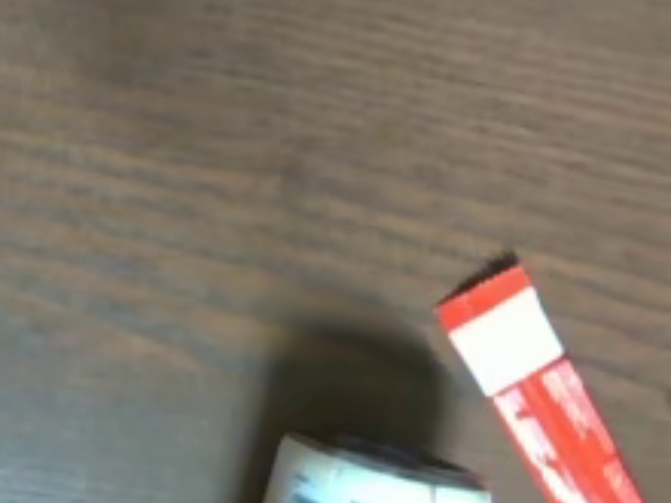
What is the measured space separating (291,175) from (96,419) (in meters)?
0.108

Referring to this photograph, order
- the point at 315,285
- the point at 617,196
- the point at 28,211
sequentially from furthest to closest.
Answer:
the point at 617,196 > the point at 315,285 > the point at 28,211

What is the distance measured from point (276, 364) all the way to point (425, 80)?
0.375ft

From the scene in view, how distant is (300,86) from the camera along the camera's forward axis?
1.152ft

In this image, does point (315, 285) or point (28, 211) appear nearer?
point (28, 211)

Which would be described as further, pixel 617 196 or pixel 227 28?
pixel 617 196

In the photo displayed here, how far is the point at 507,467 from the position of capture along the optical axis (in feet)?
1.186

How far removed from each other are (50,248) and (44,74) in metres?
0.060

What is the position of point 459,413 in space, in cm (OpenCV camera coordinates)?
(4.2, 5.7, 35.8)

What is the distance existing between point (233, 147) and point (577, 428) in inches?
6.15

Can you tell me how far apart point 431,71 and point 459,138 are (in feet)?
0.085

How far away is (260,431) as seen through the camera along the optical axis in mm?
341

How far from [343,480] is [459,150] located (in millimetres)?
133

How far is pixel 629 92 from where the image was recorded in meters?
0.381

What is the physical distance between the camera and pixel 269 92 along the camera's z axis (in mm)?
349

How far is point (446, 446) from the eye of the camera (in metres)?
0.357

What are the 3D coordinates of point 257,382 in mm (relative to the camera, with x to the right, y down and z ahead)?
(-28, 45, 342)

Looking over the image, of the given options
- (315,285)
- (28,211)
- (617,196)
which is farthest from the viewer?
(617,196)

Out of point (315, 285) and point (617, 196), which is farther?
point (617, 196)

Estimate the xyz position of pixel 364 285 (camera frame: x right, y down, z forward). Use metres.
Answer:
(0.009, 0.012, 0.353)

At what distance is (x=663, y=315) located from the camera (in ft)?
1.243

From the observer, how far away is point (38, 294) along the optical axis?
0.325 meters

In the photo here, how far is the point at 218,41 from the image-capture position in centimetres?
34.5
